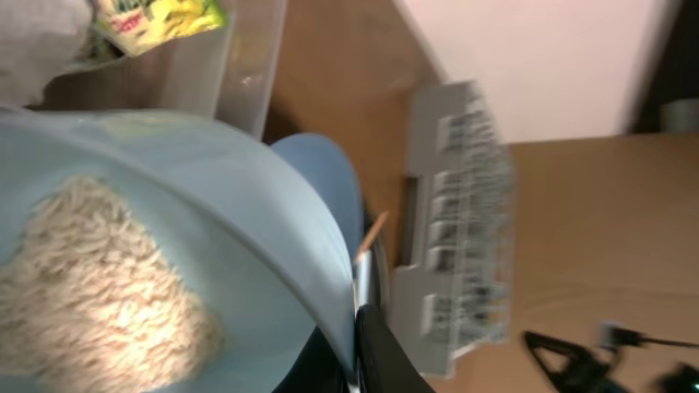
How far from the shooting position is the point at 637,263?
89.0cm

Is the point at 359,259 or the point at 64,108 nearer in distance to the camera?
the point at 64,108

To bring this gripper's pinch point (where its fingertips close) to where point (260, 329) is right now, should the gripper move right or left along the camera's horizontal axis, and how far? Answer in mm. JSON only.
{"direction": "left", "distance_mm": 29}

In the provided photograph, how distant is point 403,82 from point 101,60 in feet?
1.558

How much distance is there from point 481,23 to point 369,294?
1.667 ft

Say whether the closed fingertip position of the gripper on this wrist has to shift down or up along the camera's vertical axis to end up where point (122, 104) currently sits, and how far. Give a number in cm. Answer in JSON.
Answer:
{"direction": "up", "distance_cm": 9.1}

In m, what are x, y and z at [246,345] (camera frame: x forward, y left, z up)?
(0.117, 0.035, -0.049)

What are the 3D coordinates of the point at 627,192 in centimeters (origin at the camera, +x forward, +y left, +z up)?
(93.3, -72.9, 1.2)

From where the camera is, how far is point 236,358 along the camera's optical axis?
0.119 meters

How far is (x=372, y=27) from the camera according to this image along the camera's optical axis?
0.507 meters

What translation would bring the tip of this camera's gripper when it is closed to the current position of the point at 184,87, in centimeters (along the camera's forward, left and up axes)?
(12.7, 10.6, 10.3)

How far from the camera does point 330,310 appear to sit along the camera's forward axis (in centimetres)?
7.0

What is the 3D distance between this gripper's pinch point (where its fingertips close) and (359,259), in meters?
0.357

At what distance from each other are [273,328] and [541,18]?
696mm

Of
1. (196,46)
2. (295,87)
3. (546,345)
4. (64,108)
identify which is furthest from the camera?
(546,345)

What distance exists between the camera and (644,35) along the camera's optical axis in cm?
62.6

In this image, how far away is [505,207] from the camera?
3.443 feet

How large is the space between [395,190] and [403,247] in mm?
93

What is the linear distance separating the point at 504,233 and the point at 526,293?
0.180 meters

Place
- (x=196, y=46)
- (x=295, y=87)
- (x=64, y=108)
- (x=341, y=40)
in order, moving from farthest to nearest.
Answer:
1. (x=341, y=40)
2. (x=295, y=87)
3. (x=196, y=46)
4. (x=64, y=108)

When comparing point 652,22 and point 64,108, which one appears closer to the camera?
point 64,108

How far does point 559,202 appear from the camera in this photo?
101.3 cm

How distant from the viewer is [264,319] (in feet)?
0.368

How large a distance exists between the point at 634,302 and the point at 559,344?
0.587m

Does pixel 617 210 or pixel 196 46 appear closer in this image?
pixel 196 46

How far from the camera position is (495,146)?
0.834 meters

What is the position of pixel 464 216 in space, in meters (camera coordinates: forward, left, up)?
(0.533, -0.168, -0.029)
